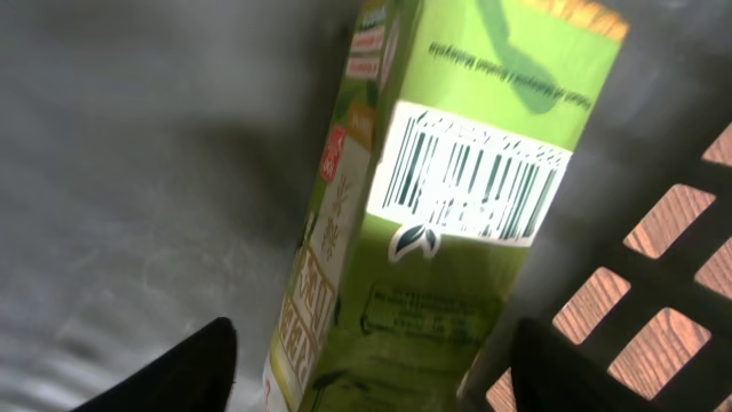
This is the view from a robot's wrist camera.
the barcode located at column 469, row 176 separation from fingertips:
2.1 inches.
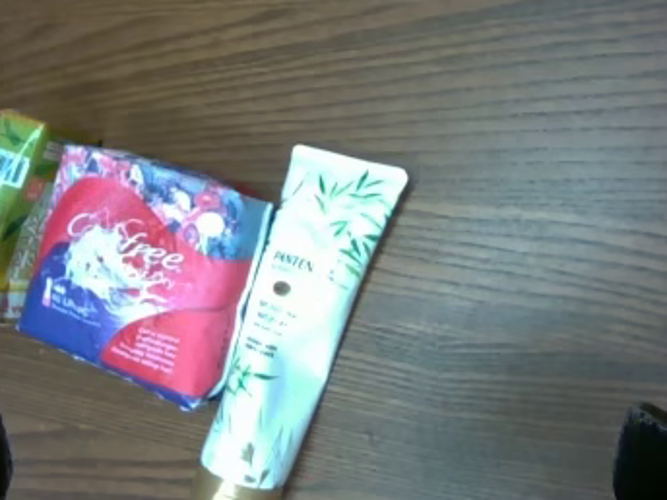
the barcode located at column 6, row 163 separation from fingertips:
13.7 inches.
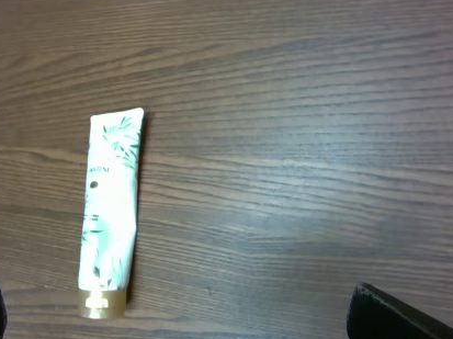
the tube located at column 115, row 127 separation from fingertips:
11.9 inches.
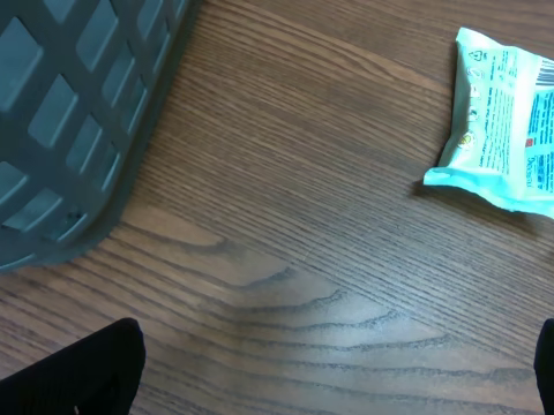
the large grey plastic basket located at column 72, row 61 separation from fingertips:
4.8 inches.
